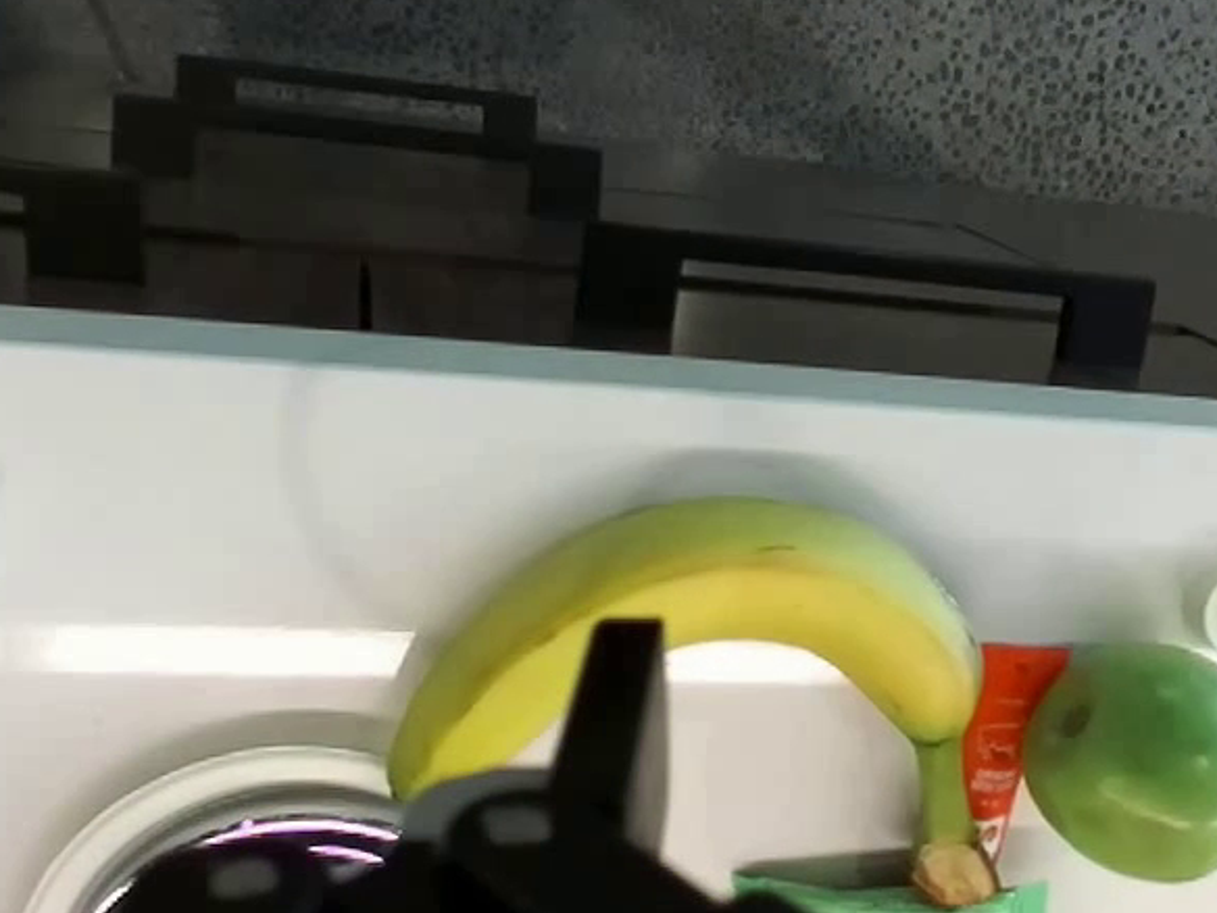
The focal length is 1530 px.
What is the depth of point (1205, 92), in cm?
140.9
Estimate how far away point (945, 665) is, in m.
0.444
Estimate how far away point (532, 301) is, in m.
0.552
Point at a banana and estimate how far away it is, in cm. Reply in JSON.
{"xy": [749, 570], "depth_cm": 41.6}
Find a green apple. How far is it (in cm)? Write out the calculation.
Location: (1149, 722)
Edges: (1122, 872), (1167, 645)
Apparent size = sqrt((1167 - 1122)^2 + (872 - 645)^2) = 231 px
Physical size: about 7.1 cm
Distance = focal length * physical size / apparent size = 1530 * 7.1 / 231 = 47.0 cm
